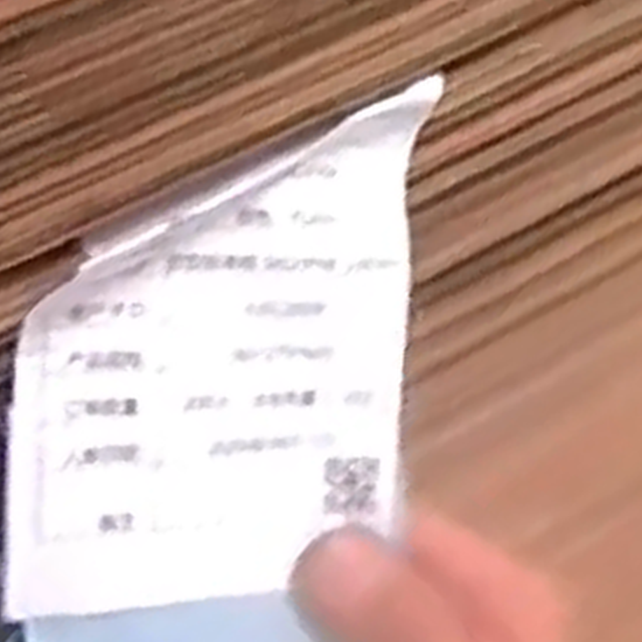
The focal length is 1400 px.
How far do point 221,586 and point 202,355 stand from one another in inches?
2.47

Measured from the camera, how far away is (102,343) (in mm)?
337

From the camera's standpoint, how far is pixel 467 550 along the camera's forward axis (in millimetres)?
380

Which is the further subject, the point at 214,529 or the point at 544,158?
the point at 544,158

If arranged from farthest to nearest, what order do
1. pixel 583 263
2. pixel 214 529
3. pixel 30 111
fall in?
pixel 583 263
pixel 214 529
pixel 30 111

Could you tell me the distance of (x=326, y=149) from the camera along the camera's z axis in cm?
34.9

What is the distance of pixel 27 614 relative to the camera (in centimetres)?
34.2

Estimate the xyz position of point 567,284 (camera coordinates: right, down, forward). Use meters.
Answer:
(0.086, -0.013, 0.486)

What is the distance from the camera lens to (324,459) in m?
0.37

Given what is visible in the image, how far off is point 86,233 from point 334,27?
0.07m

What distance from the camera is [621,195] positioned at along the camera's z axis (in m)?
0.46

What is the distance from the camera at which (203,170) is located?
0.33 m

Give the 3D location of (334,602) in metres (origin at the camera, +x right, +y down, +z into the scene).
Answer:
(0.004, 0.074, 0.368)

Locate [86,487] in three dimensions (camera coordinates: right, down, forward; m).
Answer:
(-0.056, 0.040, 0.343)

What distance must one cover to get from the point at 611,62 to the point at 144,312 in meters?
0.15

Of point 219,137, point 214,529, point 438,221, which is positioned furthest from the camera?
point 438,221

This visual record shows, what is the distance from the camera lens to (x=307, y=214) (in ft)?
1.15

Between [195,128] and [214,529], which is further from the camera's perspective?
[214,529]

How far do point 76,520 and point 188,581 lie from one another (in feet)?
0.12

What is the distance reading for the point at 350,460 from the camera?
37.1 centimetres

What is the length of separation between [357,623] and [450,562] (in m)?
0.03

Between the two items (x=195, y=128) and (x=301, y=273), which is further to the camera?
(x=301, y=273)

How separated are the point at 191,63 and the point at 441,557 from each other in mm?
151
